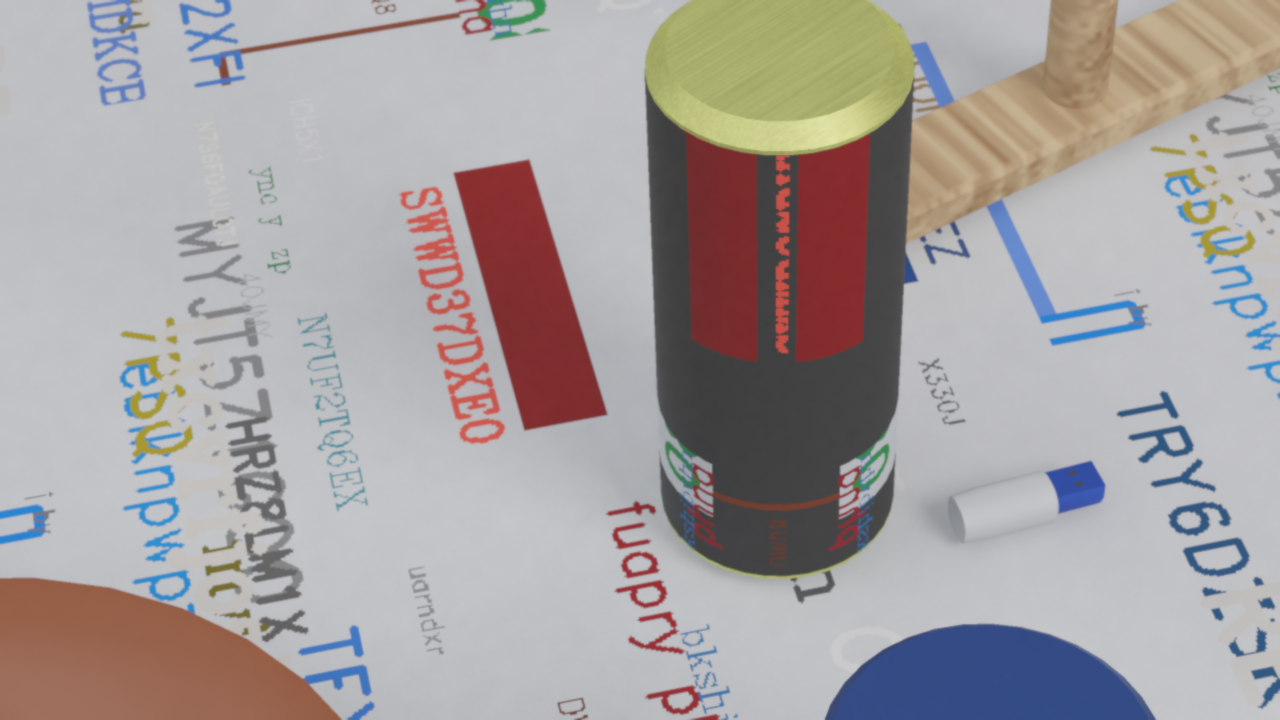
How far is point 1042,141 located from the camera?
2.343 ft

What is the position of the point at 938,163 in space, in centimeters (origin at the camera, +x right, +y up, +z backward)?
(7.5, 4.9, -70.9)

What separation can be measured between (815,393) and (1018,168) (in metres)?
0.15

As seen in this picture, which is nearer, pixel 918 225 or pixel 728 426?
pixel 728 426

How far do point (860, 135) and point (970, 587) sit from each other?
133 millimetres

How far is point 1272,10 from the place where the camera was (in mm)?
748

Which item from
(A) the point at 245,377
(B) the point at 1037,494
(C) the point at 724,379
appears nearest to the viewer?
(C) the point at 724,379

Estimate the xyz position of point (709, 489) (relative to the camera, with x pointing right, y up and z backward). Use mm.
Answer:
(15, -28, -612)

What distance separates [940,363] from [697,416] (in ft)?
0.33

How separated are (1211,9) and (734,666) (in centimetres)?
24.7

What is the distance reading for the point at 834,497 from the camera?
0.61 metres

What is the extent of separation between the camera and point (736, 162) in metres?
0.54

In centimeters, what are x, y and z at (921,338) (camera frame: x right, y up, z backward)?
(6.8, 0.5, -68.3)

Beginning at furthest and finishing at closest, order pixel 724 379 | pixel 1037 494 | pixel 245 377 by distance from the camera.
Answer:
pixel 245 377, pixel 1037 494, pixel 724 379

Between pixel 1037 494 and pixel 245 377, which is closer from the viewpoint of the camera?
pixel 1037 494

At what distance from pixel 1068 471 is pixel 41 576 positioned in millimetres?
234

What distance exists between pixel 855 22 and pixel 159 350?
8.54 inches

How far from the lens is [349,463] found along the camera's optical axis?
2.166 ft

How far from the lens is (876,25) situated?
0.56 meters

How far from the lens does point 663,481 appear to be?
2.077 feet

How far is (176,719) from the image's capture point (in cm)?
59.2

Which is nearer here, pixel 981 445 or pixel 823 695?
pixel 823 695

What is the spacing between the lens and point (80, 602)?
0.61m
